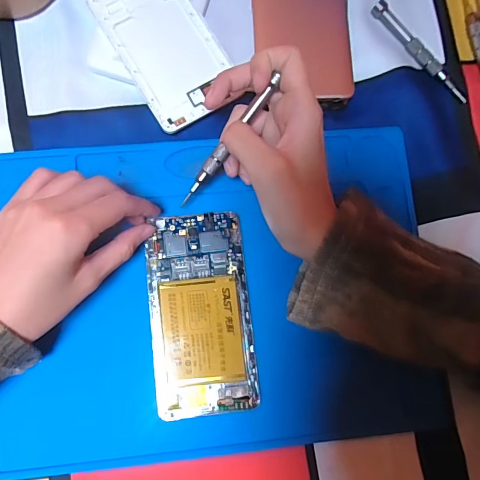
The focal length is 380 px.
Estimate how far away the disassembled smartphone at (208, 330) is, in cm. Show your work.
Opposite edges: (190, 215), (209, 415)
True size across the line of sight ~ 14.3 cm
Size in pixels = sqrt((209 - 190)**2 + (415 - 215)**2) = 201 px
Depth = focal length * true size / size in pixels = 380 * 14.3 / 201 = 27.0 cm
